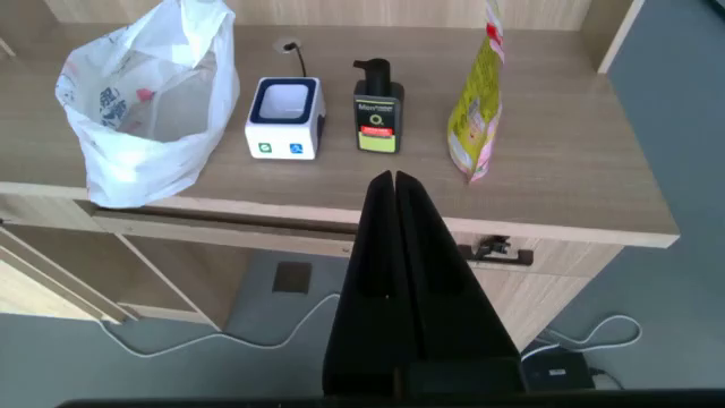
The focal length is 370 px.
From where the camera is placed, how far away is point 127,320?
107.3cm

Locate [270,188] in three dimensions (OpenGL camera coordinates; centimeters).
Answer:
(-12.5, 1.9, -50.6)

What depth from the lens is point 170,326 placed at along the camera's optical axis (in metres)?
1.051

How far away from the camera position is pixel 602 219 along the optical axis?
1.520 ft

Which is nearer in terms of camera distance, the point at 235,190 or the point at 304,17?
the point at 235,190

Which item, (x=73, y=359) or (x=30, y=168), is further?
(x=73, y=359)

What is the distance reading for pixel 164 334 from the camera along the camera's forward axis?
3.406ft

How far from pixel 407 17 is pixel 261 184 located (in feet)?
1.401

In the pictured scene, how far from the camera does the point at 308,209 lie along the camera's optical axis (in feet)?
1.606

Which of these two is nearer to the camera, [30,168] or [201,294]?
[30,168]

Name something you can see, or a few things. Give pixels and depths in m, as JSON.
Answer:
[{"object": "white barcode scanner", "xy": [284, 117], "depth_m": 0.515}, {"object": "yellow-green snack packet", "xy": [479, 102], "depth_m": 0.456}, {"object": "dark pump bottle", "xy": [377, 107], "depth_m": 0.478}]

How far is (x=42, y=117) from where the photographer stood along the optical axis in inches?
23.24

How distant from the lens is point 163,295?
1.006 metres

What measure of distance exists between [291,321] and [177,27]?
76.9 centimetres

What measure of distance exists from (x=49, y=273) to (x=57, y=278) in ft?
0.087

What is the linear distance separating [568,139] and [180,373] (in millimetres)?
1056

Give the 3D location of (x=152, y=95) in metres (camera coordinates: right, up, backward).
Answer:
(-0.346, 0.177, -0.607)

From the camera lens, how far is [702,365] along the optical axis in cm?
104.7
